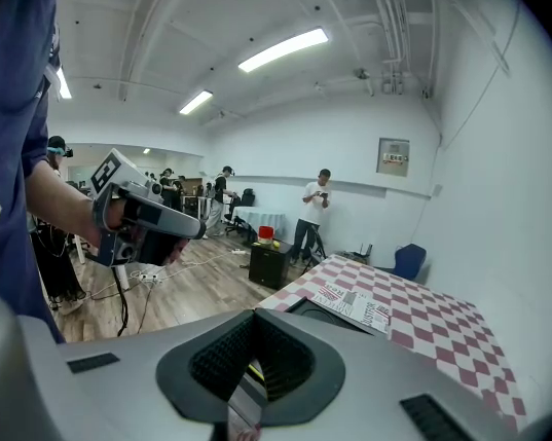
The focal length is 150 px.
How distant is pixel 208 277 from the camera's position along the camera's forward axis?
5.670ft

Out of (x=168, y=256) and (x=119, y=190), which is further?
(x=168, y=256)

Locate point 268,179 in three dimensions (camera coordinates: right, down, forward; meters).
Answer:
(-0.152, -0.927, 3.448)

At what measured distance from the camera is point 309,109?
261.3 cm

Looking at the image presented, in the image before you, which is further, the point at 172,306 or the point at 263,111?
the point at 263,111

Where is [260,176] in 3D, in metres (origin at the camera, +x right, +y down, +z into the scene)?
(-0.348, -1.039, 3.565)

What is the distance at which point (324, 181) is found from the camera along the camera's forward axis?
2.28 meters

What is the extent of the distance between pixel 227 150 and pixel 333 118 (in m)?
2.87

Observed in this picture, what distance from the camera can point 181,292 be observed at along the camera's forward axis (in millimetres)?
1329

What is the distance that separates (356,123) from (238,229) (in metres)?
3.36

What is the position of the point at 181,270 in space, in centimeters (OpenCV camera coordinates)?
(-121.6, 64.7, 171.2)

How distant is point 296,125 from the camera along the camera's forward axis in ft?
9.25

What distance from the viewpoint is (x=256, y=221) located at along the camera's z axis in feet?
8.66

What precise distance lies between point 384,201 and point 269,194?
224.7 centimetres

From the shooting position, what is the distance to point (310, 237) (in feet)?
8.27

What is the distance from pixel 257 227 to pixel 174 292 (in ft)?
5.44

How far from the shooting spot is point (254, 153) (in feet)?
11.49

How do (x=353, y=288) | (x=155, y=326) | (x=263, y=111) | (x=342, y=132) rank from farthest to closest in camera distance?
1. (x=263, y=111)
2. (x=342, y=132)
3. (x=155, y=326)
4. (x=353, y=288)

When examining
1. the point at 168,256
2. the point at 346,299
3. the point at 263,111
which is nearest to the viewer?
the point at 168,256

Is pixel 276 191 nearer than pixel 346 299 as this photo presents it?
No

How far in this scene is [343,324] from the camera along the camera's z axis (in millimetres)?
317

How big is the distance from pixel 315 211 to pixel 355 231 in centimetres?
77.4

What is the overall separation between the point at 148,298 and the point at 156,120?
4.44 meters
